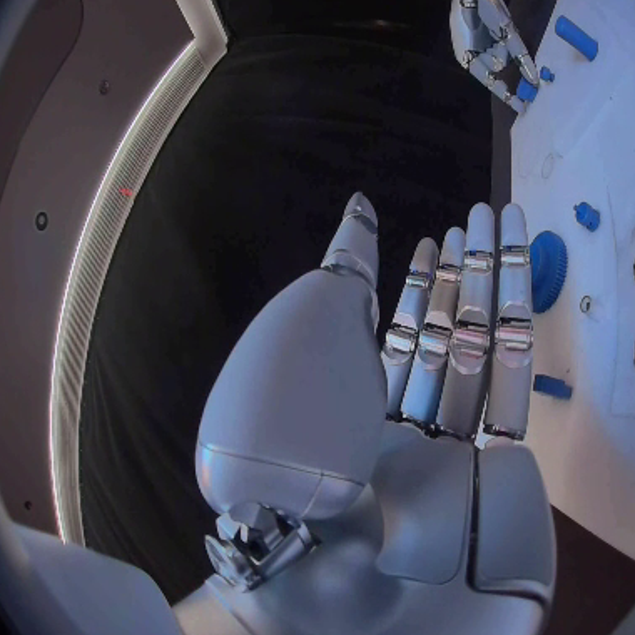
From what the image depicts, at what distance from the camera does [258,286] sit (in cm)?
71.8

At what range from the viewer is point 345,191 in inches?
26.21

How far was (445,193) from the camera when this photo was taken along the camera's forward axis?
584mm

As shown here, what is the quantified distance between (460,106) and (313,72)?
0.609 metres

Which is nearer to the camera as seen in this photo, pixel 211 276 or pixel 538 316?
pixel 538 316

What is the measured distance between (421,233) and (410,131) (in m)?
0.309

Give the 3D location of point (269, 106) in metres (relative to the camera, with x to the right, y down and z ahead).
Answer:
(-0.222, -0.683, 0.759)

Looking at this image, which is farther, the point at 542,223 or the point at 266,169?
the point at 266,169

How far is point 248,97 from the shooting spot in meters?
0.793

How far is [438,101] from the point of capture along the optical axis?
0.579m

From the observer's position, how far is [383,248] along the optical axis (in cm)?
62.6

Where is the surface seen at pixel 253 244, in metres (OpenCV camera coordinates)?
(-0.220, -0.191, 0.732)

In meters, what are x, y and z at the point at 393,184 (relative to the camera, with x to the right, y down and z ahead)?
(0.233, -0.334, 0.628)

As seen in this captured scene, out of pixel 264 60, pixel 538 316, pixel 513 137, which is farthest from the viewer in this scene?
pixel 264 60

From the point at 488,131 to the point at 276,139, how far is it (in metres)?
0.791

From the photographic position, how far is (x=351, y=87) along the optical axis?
674 millimetres

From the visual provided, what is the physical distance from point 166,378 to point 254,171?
0.716m

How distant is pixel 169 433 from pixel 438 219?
3.750 feet

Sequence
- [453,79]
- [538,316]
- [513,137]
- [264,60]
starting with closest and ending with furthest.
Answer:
1. [538,316]
2. [513,137]
3. [453,79]
4. [264,60]

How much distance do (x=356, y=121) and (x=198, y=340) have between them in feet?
2.753

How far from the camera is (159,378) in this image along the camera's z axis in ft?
2.606

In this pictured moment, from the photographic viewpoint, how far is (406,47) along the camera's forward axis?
0.599 metres

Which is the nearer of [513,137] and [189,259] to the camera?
[513,137]
